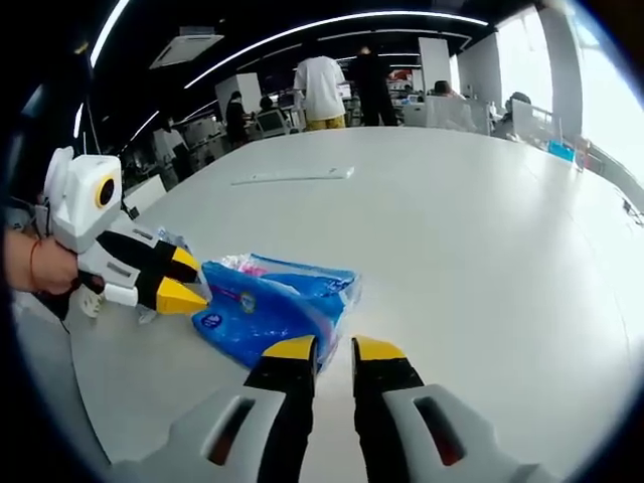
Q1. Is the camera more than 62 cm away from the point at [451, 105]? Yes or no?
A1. Yes

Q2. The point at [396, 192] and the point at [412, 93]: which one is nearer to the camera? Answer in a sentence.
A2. The point at [396, 192] is nearer.

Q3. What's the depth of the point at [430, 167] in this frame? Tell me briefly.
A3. Estimated at 37.1 cm.

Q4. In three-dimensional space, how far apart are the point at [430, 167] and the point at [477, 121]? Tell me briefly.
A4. Just about 113.2 cm.

